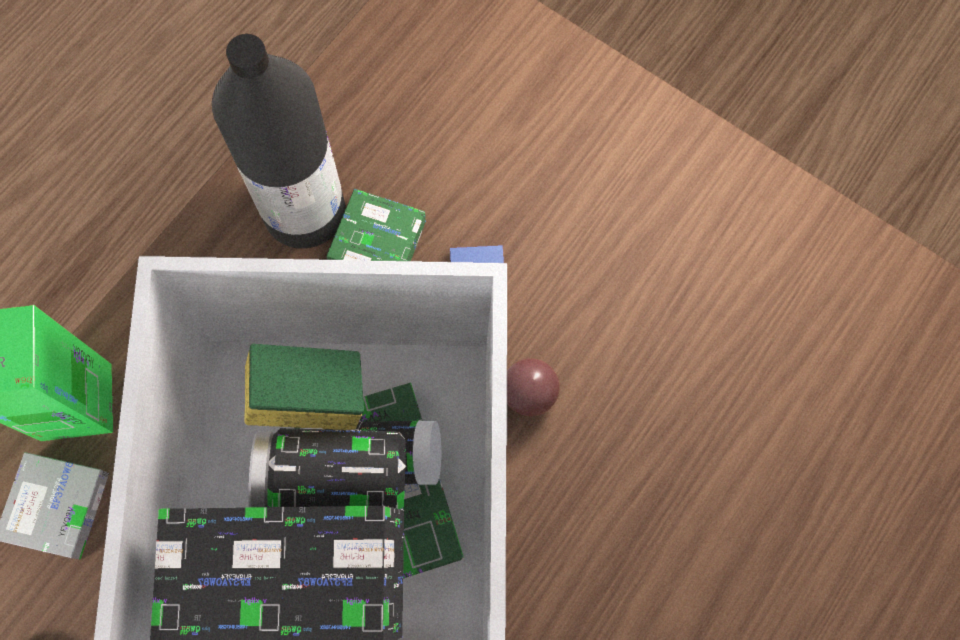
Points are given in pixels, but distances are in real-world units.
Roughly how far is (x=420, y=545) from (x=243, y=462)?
197 millimetres

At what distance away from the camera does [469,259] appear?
1.05m

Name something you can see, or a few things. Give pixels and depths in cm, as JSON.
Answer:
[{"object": "bottle", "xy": [279, 143], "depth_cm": 84.3}]

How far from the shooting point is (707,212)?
1088mm

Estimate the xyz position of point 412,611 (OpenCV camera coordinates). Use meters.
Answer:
(-0.064, 0.275, 0.960)

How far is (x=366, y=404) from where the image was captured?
0.98 meters

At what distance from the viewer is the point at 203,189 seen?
1083 mm

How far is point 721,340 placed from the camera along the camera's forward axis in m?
1.05

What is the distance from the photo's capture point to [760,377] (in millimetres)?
1036

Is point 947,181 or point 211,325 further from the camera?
point 947,181

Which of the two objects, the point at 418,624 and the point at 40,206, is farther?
the point at 40,206

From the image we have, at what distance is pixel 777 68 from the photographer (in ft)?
6.49

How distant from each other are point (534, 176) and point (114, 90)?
3.815 feet

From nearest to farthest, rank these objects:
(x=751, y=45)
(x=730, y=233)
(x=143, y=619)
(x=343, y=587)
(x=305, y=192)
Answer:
(x=343, y=587)
(x=143, y=619)
(x=305, y=192)
(x=730, y=233)
(x=751, y=45)

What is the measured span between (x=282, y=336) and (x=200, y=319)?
8.7cm

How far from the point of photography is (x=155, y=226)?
73.06 inches

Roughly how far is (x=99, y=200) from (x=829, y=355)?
1366 millimetres

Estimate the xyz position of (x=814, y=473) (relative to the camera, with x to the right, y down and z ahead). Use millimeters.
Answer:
(332, 152, 1009)
